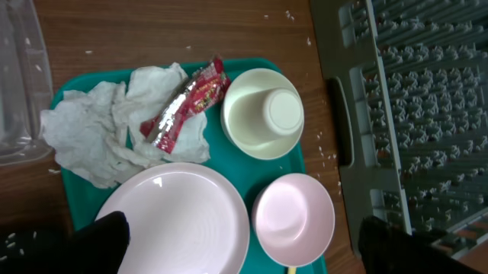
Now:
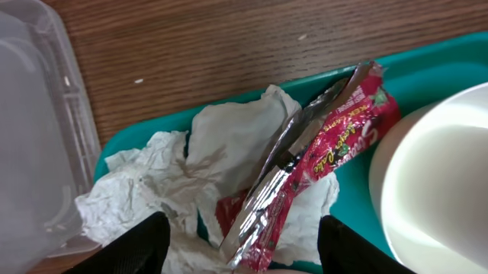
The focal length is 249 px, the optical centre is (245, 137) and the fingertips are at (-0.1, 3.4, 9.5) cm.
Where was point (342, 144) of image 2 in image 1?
[208, 97]
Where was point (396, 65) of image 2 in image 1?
[228, 65]
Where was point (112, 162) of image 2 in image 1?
[67, 95]
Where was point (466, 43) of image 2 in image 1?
[254, 61]
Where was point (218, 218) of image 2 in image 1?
[141, 131]
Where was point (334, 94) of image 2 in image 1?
[204, 69]
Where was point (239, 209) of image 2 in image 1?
[156, 121]
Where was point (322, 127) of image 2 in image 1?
[198, 85]
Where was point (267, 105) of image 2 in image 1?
[172, 72]
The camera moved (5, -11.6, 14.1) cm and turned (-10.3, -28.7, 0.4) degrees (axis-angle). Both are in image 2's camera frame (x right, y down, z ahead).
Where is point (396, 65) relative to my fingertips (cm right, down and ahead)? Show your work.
Same point in image 1: (228, 65)
Lens distortion: small
Corrected for the turn = (228, 65) rotated by (10.3, 28.7, -0.4) degrees = (364, 1)
Shift in y = 1 - 65 = -64 px
Pixels from centre = 1 - 137 = -136 px
Depth = (focal length * move down - pixels from centre * move ahead) / shift = (249 * (-11.6) - (-136) * 14.1) / (-64) = (-2888.4 - (-1917.6)) / (-64) = -970.8 / (-64) = 15.2 cm
Right of the camera ~ 9.4 cm
Down from the camera ~ -4.5 cm
From the fingertips = (right, down, depth) - fingertips = (9.4, -4.5, 15.2) - (-0.1, 3.4, 9.5) = (9.5, -7.9, 5.7) cm
Between the fingers? no
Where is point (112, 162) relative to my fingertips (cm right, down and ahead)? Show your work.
Same point in image 1: (67, 95)
Lens distortion: small
Corrected for the turn = (67, 95) rotated by (10.3, 28.7, -0.4) degrees = (211, 59)
Shift in y = 59 - 162 = -103 px
Pixels from centre = 59 - 137 = -78 px
Depth = (focal length * move down - pixels from centre * move ahead) / shift = (249 * (-11.6) - (-78) * 14.1) / (-103) = (-2888.4 - (-1099.8)) / (-103) = -1788.6 / (-103) = 17.4 cm
Right of the camera = (x - centre x) * depth / focal length = (112 - 245) * 17.4 / 249 = -9.3 cm
Down from the camera = (y - centre y) * depth / focal length = (162 - 137) * 17.4 / 249 = 1.7 cm
From the fingertips = (right, down, depth) - fingertips = (-9.3, 1.7, 17.4) - (-0.1, 3.4, 9.5) = (-9.2, -1.7, 7.9) cm
Between the fingers? no
